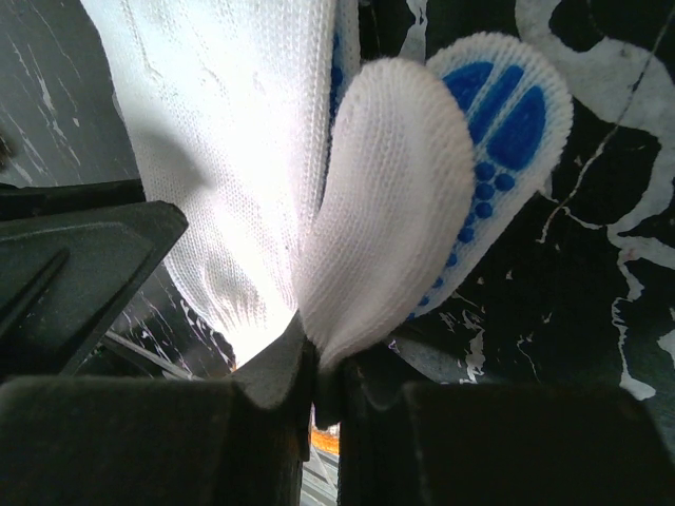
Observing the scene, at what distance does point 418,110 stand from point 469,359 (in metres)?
0.084

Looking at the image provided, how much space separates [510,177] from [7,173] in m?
0.429

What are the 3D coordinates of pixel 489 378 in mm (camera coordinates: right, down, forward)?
(46, 37, 126)

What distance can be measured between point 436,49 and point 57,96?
21.1cm

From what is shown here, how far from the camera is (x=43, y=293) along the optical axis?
5.09 inches

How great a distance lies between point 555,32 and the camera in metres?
0.071

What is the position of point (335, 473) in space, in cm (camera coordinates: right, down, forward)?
(-0.1, 13.0, 24.7)

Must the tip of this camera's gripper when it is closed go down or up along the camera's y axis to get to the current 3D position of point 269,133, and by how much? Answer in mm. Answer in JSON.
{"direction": "up", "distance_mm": 52}

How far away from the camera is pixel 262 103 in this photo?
105mm

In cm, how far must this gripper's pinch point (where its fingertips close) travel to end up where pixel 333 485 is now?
16.9

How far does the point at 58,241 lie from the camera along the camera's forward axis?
126mm

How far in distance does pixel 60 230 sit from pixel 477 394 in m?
0.134

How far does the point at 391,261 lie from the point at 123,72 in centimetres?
11.4

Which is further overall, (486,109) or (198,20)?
(198,20)

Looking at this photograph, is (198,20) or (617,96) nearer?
(617,96)

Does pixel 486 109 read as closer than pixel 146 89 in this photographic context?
Yes

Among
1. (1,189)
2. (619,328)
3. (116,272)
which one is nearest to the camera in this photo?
(619,328)

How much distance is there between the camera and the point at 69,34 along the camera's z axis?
0.562ft

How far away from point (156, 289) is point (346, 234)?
22.0 centimetres

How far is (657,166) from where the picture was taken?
2.84 inches

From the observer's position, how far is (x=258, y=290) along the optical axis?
0.154 m

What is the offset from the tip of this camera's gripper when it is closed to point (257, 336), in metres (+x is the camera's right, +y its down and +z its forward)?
(-0.030, 0.013, 0.019)

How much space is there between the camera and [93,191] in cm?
16.3

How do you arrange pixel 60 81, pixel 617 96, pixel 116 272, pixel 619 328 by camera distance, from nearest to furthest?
pixel 617 96 < pixel 619 328 < pixel 116 272 < pixel 60 81

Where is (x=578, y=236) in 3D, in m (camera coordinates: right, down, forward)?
(0.051, -0.004, 0.087)

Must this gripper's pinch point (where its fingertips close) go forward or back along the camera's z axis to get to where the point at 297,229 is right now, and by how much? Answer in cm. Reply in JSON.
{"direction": "back", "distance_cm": 3.7}

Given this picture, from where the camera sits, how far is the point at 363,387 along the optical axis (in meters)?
0.073
